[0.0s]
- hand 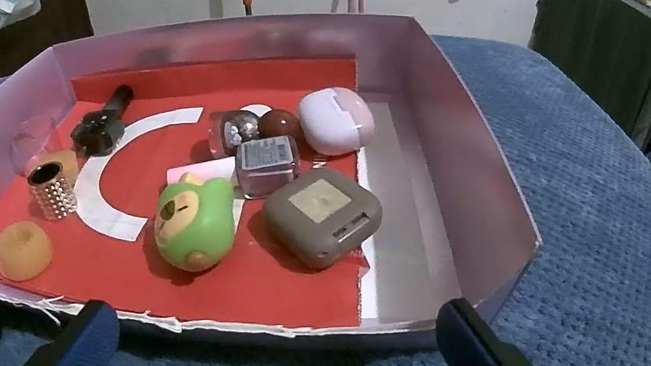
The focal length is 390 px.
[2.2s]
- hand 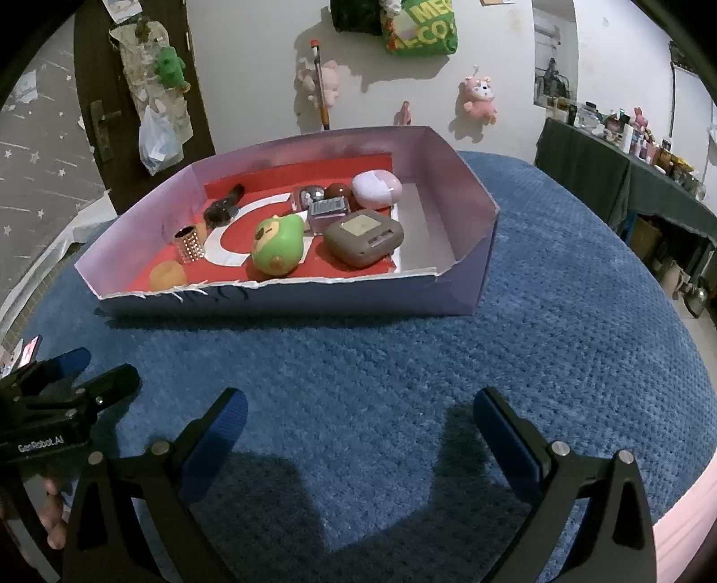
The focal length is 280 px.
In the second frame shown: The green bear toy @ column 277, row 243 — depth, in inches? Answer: That's 6.7 inches.
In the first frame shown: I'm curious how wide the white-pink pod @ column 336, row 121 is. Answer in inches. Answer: Approximately 1.8 inches.
